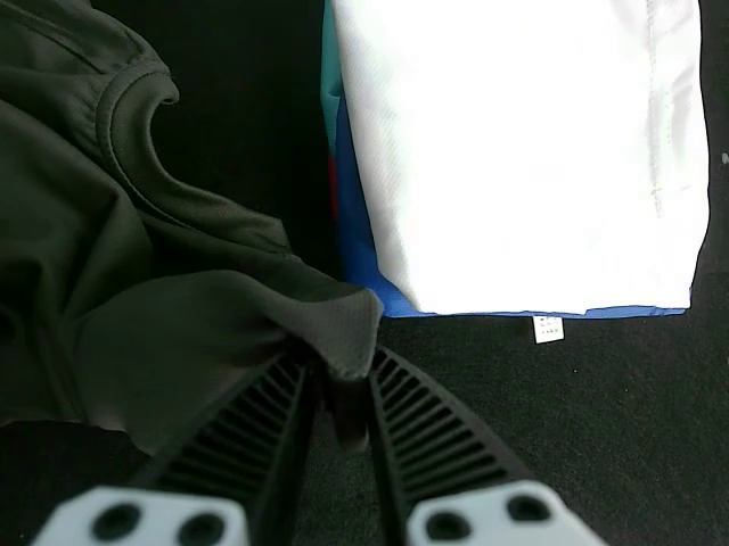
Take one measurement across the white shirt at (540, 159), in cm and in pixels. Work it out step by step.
Real size ≈ 15.8 cm
Endpoints: (336, 159), (709, 159)
Size in pixels = 709 − 336 = 373 px
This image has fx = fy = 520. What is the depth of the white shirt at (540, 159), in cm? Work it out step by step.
Distance = focal length × real size / size in pixels = 520 × 15.8 / 373 = 22.0 cm
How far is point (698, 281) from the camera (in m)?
0.307
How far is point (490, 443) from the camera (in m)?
0.092
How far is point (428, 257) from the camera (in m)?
0.196
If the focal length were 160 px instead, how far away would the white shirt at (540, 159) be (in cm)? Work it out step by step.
Distance = focal length × real size / size in pixels = 160 × 15.8 / 373 = 6.8 cm
